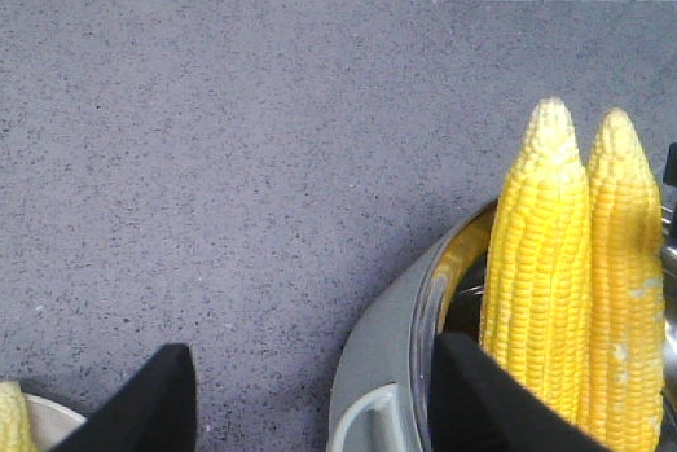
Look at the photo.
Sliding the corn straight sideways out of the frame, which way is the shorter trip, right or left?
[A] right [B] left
A
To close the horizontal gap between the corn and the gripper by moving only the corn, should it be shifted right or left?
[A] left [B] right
A
